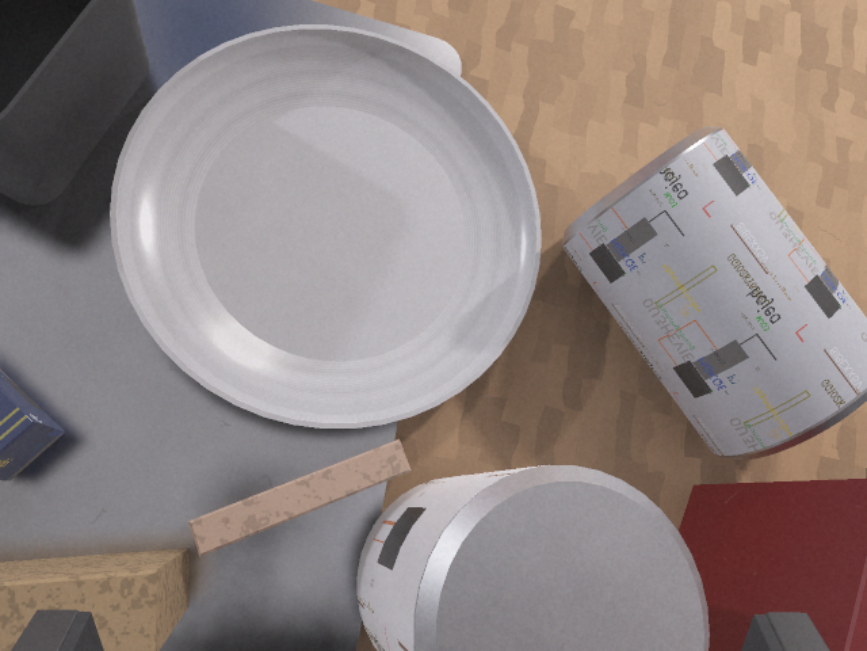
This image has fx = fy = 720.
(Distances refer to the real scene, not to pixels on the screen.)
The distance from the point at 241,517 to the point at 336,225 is 11.9 centimeters.
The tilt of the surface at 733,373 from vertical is 34°.
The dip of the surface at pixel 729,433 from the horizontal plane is 80°.
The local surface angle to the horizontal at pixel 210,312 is 20°.
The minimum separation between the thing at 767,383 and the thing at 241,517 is 9.8 centimeters.
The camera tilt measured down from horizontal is 71°.
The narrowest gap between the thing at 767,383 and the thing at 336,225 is 0.8 centimeters.
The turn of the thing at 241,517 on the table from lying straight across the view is 22°.
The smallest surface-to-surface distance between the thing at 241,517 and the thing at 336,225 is 0.7 centimeters.
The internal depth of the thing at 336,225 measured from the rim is 1.6 centimeters.
